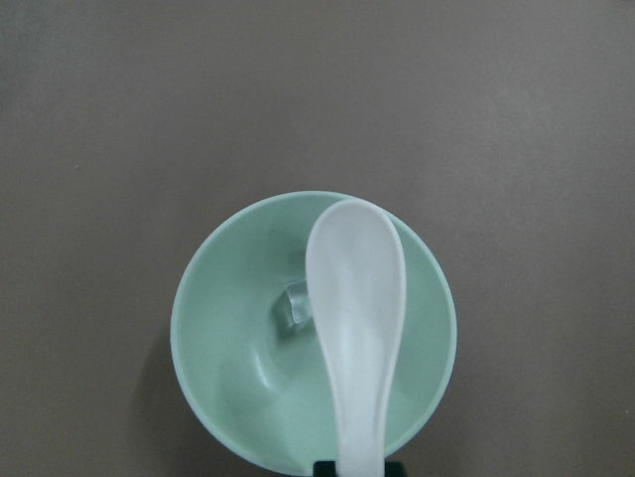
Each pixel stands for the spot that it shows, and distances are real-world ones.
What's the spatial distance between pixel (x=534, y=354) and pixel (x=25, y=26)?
roughly 43.1 centimeters

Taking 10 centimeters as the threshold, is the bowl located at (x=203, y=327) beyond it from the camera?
yes

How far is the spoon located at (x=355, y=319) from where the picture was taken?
roughly 17.8 centimeters

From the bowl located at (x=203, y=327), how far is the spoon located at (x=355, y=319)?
roughly 9.7 centimeters

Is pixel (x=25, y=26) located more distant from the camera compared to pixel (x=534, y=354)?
yes

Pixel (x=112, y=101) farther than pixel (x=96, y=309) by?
roughly 5.3 centimeters

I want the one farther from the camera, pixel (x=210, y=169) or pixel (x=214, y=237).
pixel (x=210, y=169)

